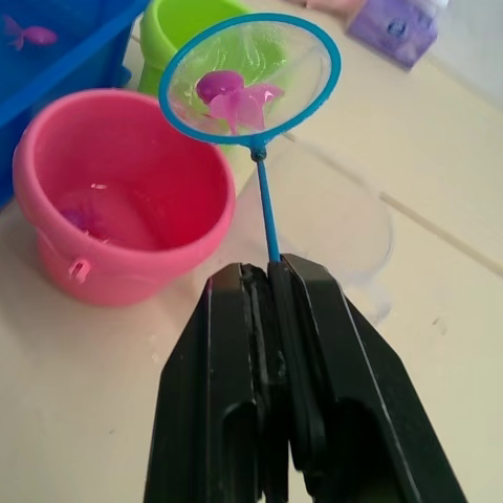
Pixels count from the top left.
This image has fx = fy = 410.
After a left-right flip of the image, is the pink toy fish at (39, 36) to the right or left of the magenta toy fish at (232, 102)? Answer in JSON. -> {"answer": "right"}
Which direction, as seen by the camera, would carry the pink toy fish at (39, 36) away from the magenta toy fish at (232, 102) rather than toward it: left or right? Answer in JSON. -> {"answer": "left"}
